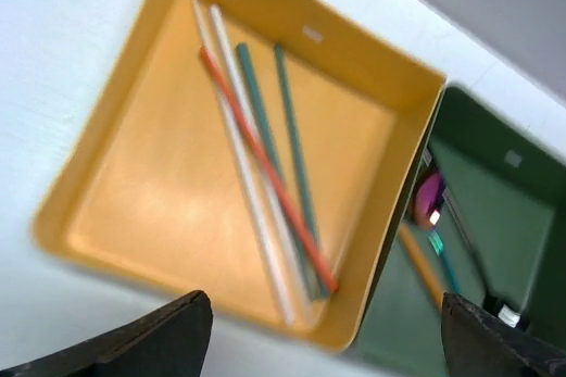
The forward offset of the silver-white chopstick at pixel x=233, y=130 from the gripper's fingertips along the tool axis is 0.170 meters.
Relative to my fingers, the yellow-orange container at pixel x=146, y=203 is on my left.
The sideways correction needed to align the end effector with the orange-red chopstick at pixel x=319, y=263 is 0.009 meters left.
Measured sideways from the fingers, the position of the silver-white chopstick at pixel x=233, y=130 is 0.070 meters left.
To be level with the yellow-orange container, the gripper must still advance 0.116 meters.
Ignoring sideways offset, the orange-red chopstick at pixel x=319, y=263 is ahead of the fingertips along the gripper's pointing direction by 0.108 meters.
